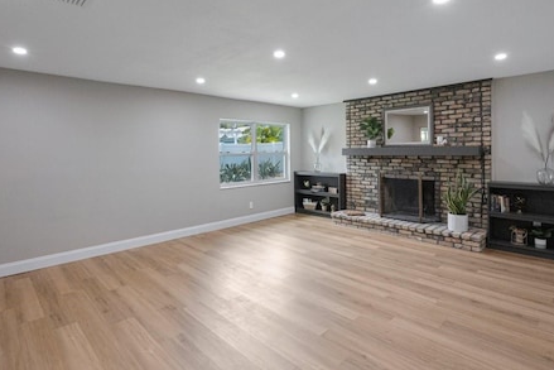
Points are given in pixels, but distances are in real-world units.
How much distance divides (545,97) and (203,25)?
4501 mm

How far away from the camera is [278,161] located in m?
6.92

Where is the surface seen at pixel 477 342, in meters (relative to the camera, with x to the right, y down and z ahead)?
(1.40, 1.09, 2.34)

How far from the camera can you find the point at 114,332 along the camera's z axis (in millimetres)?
2488

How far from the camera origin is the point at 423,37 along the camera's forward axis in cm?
270

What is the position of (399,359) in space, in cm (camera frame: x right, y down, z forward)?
(79, 111, 217)

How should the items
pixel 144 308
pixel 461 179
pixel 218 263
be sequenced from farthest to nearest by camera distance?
pixel 461 179 → pixel 218 263 → pixel 144 308

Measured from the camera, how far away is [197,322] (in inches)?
103

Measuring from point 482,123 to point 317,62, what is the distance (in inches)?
113

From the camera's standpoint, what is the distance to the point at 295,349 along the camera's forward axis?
7.46 ft

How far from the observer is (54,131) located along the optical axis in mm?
3872

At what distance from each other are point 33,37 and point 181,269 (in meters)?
2.75

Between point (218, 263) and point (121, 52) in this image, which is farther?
point (218, 263)

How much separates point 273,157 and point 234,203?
1474 millimetres

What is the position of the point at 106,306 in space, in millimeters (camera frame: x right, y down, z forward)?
(-1552, 1078, 2905)

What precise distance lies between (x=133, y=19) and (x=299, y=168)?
529cm

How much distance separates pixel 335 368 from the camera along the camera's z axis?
82.2 inches

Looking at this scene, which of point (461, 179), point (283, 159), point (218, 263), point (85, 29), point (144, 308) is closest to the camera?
point (85, 29)

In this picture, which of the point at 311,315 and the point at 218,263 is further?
the point at 218,263

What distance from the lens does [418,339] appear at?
2.39 metres

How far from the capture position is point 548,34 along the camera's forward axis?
2.72 m

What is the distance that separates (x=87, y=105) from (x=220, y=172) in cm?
237
